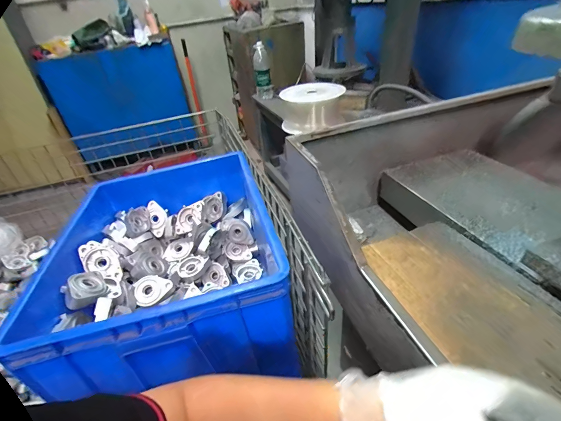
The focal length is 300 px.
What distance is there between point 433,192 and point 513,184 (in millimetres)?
166

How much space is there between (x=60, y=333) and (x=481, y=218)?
2.324 ft

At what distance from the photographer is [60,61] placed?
2.197m

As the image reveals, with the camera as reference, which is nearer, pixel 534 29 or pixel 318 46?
pixel 534 29

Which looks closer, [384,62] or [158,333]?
[158,333]

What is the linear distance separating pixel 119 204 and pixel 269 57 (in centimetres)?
180.2

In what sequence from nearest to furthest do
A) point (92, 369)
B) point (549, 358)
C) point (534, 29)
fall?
point (534, 29)
point (549, 358)
point (92, 369)

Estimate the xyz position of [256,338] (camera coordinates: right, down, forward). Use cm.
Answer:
(-4.2, 22.0, 51.4)

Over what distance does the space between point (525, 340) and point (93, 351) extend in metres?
0.548

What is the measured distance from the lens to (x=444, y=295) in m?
0.433

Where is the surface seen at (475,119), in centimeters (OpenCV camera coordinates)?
(50.9, -23.9, 81.9)

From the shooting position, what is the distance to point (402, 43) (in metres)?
1.512

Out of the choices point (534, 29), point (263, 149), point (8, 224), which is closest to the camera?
point (534, 29)

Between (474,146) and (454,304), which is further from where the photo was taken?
(474,146)

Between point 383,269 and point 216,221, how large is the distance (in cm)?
50.8

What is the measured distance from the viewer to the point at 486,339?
378 millimetres

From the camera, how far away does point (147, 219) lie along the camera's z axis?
31.24 inches

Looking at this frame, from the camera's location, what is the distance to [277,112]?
1.698m

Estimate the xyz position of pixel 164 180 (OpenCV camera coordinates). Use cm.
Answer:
(-33.1, -8.5, 84.2)

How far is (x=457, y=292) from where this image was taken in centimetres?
43.4

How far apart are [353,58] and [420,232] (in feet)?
5.552

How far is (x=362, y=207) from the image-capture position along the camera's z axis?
84.8cm

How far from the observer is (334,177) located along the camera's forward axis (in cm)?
77.2
